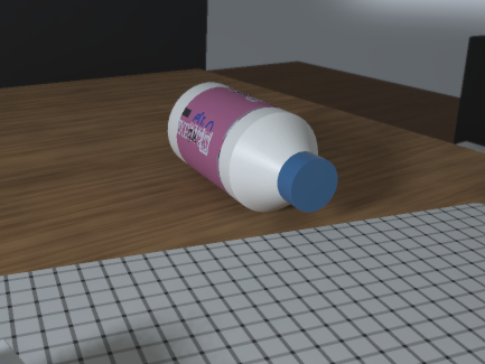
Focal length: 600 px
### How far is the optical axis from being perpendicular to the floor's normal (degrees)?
21 degrees

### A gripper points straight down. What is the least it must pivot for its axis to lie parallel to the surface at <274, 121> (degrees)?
54 degrees

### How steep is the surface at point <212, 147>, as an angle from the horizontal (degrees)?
78 degrees

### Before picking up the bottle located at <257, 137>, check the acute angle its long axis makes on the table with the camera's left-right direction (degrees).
60 degrees

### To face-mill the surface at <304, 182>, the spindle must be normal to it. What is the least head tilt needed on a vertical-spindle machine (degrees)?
90 degrees

